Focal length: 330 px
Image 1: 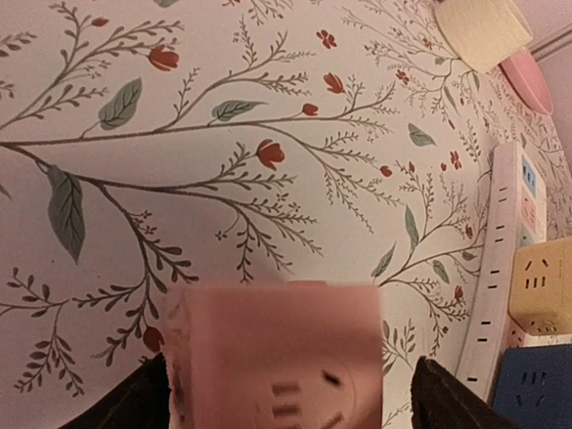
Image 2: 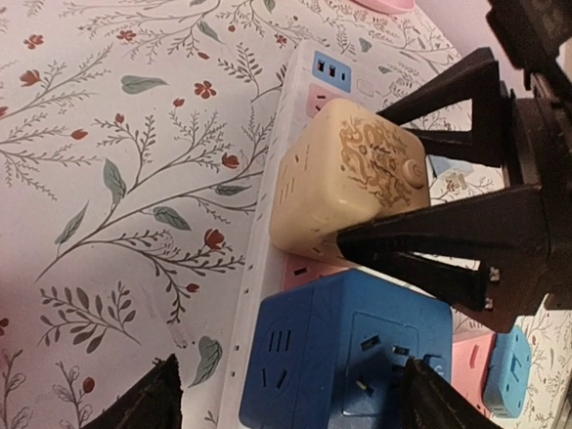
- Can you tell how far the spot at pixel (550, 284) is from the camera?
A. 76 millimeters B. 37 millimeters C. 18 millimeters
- A
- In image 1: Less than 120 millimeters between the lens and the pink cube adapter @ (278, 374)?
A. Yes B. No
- A
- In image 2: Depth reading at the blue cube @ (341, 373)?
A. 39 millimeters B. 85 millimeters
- B
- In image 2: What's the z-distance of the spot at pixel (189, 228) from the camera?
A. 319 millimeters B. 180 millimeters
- B
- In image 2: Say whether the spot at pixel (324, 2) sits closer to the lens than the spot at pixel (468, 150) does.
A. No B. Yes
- A
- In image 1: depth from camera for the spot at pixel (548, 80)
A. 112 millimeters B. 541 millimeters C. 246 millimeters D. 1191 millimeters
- B
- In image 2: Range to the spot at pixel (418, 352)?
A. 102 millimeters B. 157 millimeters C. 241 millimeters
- A
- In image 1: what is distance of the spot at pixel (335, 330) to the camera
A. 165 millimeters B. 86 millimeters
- B
